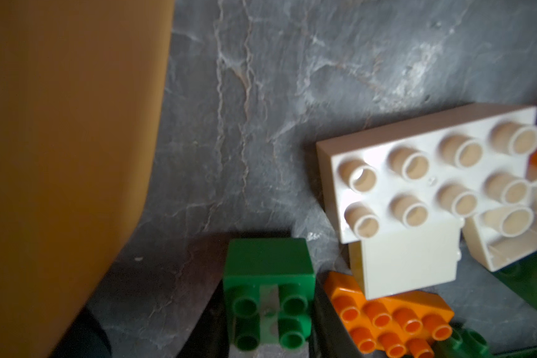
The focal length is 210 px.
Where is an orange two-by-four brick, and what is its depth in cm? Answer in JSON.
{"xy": [397, 324], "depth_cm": 10.4}
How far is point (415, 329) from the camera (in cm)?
9.9
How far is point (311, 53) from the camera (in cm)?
7.3
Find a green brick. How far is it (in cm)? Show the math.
Location: (269, 270)
Opposite edges: (224, 295), (313, 293)
Size in pixels = √((313 − 224)² + (295 − 293)²) = 89 px
Actual size ≈ 3.1 cm
Depth = focal length × actual size ÷ size in pixels = 210 × 3.1 ÷ 89 = 7.3 cm
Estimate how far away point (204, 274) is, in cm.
10.1
